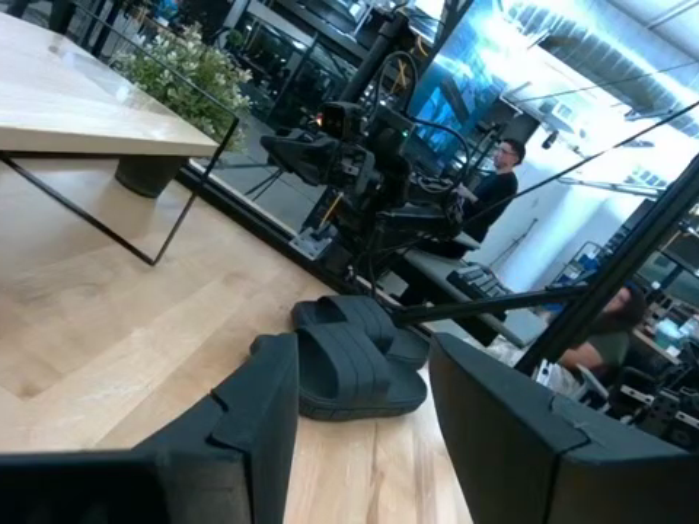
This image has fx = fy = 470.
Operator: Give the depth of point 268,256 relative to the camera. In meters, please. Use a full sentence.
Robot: Measured from the camera, point 268,256 is 0.748 m away.
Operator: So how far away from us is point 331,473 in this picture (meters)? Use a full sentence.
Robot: In this image, the depth of point 331,473 is roughly 0.383 m.
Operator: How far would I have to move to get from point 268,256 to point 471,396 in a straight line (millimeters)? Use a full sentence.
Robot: The Euclidean distance from point 268,256 to point 471,396 measures 682 mm.
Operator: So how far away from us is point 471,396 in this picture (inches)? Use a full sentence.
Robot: In camera coordinates, point 471,396 has a depth of 3.3 in.
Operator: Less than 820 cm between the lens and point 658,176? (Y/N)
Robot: Y
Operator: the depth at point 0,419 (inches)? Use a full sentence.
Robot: Point 0,419 has a depth from the camera of 9.7 in.
